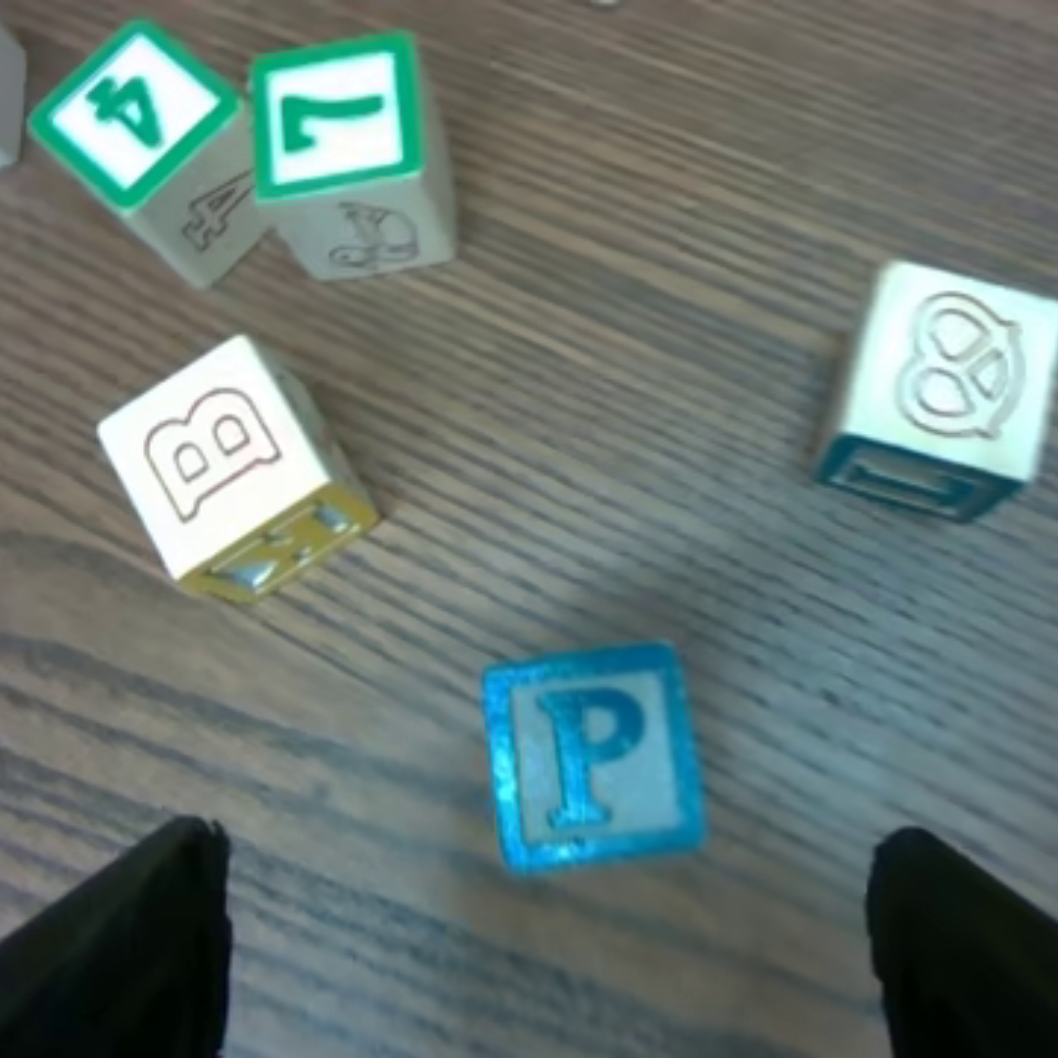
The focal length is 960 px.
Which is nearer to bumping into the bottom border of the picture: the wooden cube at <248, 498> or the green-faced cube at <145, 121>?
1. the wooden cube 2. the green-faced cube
1.
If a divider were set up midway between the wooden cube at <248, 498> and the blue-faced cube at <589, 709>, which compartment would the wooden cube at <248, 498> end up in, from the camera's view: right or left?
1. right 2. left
2.
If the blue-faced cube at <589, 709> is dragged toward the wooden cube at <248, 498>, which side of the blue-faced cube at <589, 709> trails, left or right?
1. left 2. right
2.
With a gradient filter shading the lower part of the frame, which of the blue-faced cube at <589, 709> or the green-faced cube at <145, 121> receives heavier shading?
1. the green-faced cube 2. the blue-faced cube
2.
